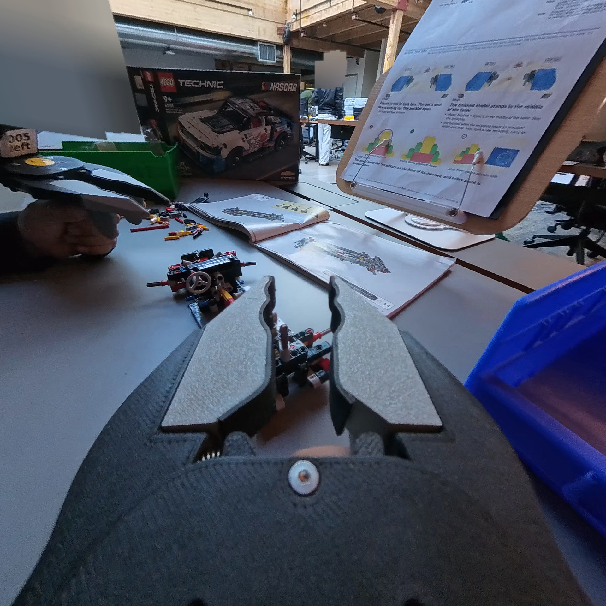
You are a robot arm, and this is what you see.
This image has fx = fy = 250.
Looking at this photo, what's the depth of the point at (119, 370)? It's 218 millimeters away.
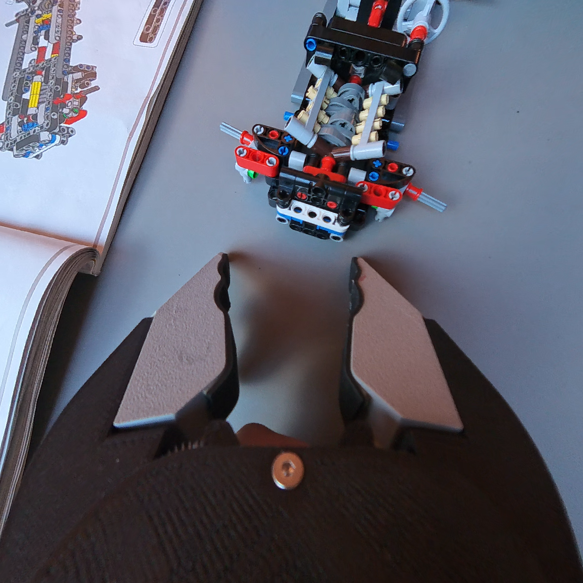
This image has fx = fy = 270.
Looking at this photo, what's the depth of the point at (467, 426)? It's 62 millimeters away.
